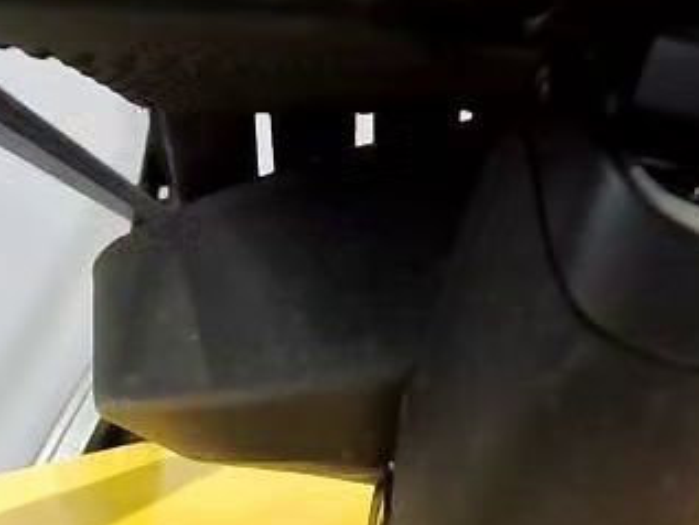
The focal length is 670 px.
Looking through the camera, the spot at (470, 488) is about 72 mm away.
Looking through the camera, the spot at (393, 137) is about 78 mm away.
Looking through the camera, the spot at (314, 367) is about 80 mm away.
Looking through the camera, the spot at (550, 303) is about 61 mm away.
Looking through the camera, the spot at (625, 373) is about 61 mm away.
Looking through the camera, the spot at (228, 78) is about 69 mm away.
